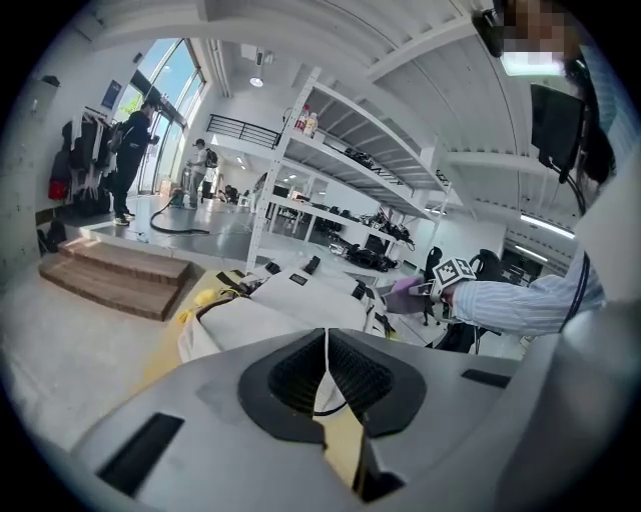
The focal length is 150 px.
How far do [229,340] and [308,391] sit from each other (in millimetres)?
178

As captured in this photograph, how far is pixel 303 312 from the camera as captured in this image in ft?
0.996

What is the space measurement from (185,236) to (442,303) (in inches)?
95.03

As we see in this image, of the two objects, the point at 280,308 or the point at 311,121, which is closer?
the point at 280,308

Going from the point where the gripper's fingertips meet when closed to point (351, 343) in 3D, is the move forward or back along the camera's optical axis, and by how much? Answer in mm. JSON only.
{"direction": "back", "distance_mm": 27}

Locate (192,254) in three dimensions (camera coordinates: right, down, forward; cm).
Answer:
(-135.7, -1.0, 128.7)

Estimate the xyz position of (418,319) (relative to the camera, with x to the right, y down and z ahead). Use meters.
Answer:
(1.572, 1.069, 2.175)

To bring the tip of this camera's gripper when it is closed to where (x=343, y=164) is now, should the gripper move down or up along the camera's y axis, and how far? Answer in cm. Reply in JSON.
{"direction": "up", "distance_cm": 77.0}

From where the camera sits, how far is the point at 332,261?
1343mm

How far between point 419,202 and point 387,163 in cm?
83.1

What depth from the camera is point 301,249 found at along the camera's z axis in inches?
53.30

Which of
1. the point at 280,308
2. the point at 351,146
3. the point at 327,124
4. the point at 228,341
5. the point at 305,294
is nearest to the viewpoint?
the point at 228,341

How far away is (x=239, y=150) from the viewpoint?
4815 millimetres

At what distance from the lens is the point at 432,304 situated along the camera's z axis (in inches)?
14.38

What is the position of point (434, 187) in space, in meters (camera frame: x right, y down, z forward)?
(1.435, -0.887, 1.615)

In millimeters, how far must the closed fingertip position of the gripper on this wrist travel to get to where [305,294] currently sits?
254

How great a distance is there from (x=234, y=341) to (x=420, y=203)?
8.415ft

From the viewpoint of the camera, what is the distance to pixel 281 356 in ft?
0.216

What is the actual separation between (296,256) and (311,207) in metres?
0.598

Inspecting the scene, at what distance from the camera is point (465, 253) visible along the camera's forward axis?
3574 millimetres

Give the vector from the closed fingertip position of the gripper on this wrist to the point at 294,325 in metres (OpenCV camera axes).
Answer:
(-0.058, 0.070, 0.139)

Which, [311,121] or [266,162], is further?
[266,162]

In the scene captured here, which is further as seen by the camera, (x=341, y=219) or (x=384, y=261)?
(x=384, y=261)

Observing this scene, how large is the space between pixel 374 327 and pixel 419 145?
2.902 metres

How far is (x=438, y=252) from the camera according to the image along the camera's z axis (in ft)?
6.547

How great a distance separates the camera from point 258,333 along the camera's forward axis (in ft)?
0.705

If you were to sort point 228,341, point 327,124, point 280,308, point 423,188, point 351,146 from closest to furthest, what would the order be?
1. point 228,341
2. point 280,308
3. point 327,124
4. point 351,146
5. point 423,188
